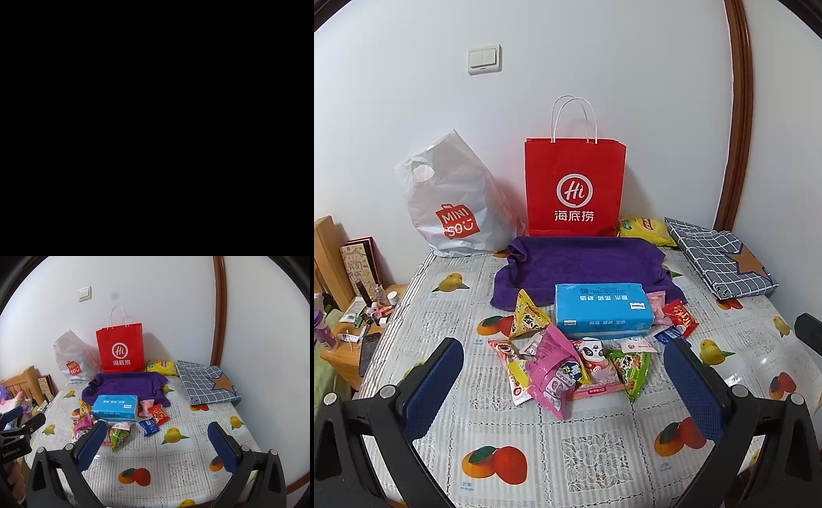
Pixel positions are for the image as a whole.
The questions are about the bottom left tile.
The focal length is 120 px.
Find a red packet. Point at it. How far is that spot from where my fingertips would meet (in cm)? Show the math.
Where the fingertips would meet: pixel (158, 420), depth: about 12.9 cm
Red packet: pixel (159, 414), depth: about 39.4 cm
Ahead = object depth - fingertip depth = 39.4 - 12.9 = 26.5 cm
Right of the fingertips: about 0.6 cm
Down from the fingertips: about 5.2 cm
Total distance = sqrt(ahead^2 + right^2 + down^2) = sqrt(26.5^2 + 0.6^2 + 5.2^2) = 27.0 cm
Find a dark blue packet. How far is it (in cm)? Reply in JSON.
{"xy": [151, 427], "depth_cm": 35.7}
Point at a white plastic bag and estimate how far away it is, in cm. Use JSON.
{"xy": [74, 361], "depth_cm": 50.0}
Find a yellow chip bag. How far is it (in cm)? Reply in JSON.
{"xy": [161, 367], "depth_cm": 64.1}
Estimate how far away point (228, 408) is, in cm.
43.7
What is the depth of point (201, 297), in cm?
51.8
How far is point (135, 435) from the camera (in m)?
0.351
